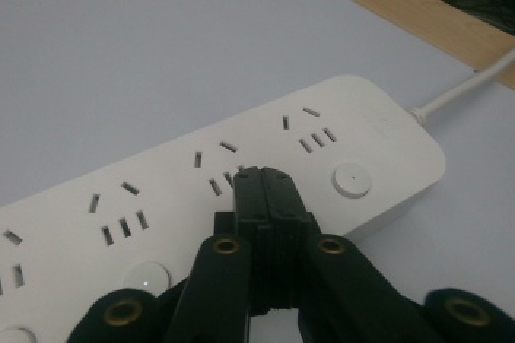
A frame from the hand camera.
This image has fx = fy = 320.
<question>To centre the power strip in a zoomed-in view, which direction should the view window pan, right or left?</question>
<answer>left</answer>
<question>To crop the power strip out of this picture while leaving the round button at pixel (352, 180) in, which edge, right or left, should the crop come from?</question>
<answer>left</answer>
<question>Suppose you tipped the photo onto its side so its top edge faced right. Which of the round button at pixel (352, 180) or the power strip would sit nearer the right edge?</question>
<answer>the round button</answer>
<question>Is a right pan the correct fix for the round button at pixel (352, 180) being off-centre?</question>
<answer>yes</answer>
